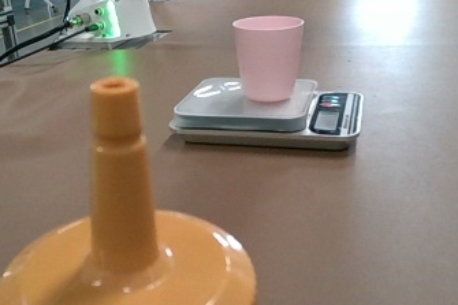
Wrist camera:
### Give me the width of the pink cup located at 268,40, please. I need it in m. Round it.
0.07 meters.

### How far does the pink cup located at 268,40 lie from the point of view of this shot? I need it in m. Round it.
0.54 meters.

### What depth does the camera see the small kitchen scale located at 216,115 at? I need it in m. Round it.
0.56 meters.

